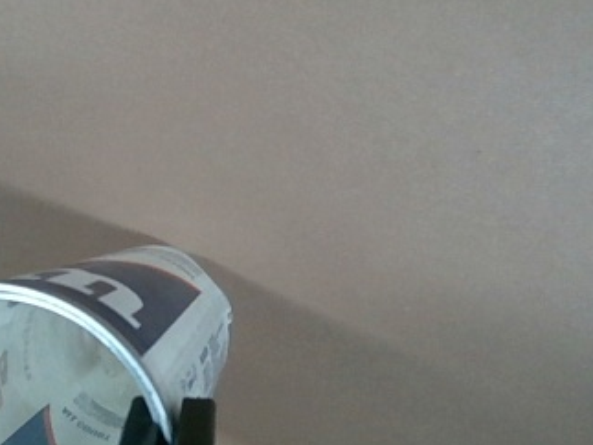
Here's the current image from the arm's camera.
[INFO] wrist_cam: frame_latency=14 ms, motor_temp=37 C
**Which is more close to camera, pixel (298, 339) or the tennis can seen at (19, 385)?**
The tennis can seen at (19, 385).

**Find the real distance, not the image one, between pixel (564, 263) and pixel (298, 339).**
13 centimeters.

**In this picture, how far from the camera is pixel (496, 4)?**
33 centimeters.

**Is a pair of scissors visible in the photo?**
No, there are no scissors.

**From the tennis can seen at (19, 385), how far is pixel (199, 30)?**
18 centimeters.

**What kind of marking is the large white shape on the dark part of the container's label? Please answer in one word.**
Letter

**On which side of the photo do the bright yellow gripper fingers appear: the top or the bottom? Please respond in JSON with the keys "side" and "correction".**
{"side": "bottom", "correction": "The gripper fingers are black, not bright yellow."}

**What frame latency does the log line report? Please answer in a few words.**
14 ms

